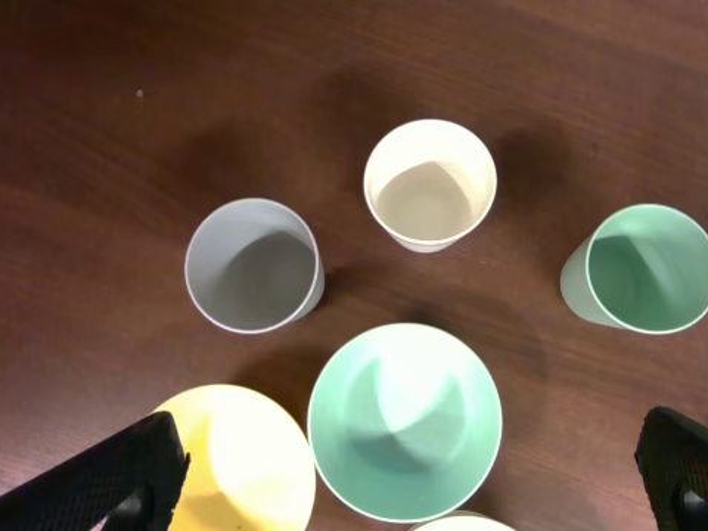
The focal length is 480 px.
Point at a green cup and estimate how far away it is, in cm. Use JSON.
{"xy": [406, 415], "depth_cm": 34.0}
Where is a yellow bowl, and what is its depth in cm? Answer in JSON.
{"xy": [248, 491], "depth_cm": 33.1}
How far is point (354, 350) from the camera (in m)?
0.313
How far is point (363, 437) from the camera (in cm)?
33.5
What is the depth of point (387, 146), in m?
0.290
